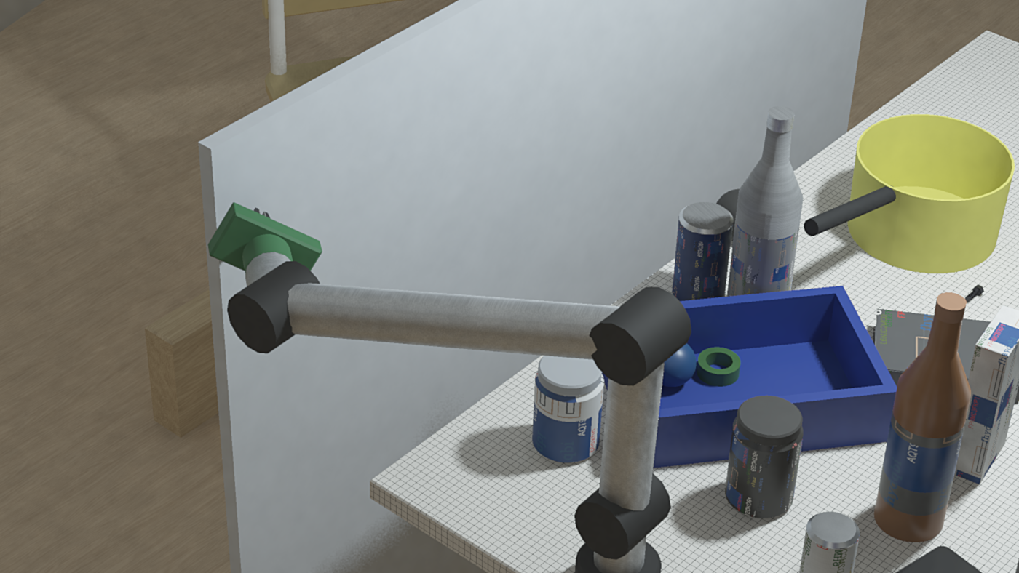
The estimated depth of the spot at pixel (971,323) from the camera is 8.2 feet.
The can at pixel (702,251) is at a depth of 8.2 feet.
Measured point to point, the jar at pixel (764,457) and the box at pixel (990,395) are 0.9 feet apart.
